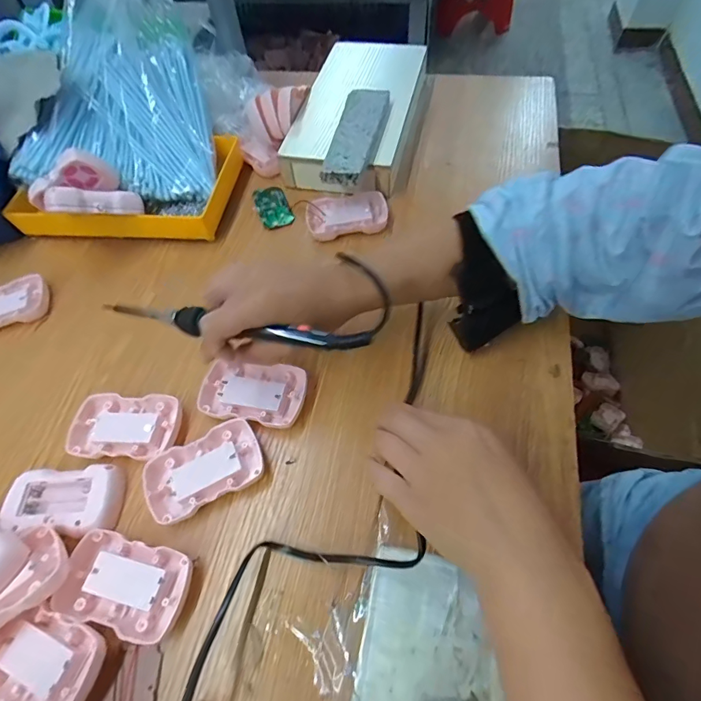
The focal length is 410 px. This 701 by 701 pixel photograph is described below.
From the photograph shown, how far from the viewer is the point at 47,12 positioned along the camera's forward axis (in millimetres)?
520

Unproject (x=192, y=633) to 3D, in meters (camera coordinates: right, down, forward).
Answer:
(-0.106, 0.191, 0.274)

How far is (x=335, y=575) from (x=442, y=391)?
0.161m

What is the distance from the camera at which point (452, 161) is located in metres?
0.515

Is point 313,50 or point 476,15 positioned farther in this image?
point 476,15

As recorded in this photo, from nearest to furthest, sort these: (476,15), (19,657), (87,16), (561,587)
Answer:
(561,587)
(19,657)
(87,16)
(476,15)

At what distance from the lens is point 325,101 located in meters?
0.514

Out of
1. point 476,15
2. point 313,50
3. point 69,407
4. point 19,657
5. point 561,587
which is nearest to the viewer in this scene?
point 561,587

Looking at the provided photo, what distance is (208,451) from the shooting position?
0.330 meters

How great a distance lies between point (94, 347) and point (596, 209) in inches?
17.80

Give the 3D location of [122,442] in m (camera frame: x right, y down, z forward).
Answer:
(-0.187, 0.075, 0.333)

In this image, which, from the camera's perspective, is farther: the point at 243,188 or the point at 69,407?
the point at 243,188

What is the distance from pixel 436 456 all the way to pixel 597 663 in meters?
0.113

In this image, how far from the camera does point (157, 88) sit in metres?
0.470

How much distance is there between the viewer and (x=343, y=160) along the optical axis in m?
0.429

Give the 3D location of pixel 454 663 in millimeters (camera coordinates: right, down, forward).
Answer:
(64, 191, 248)

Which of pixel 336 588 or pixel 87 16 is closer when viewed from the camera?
pixel 336 588

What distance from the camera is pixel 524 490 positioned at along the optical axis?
0.225 meters

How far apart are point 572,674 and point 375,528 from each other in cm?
14.9

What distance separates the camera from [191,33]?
51.4 cm

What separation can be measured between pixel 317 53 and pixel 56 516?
145.3 cm

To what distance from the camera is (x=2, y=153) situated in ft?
1.587

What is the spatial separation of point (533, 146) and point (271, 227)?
0.340 metres
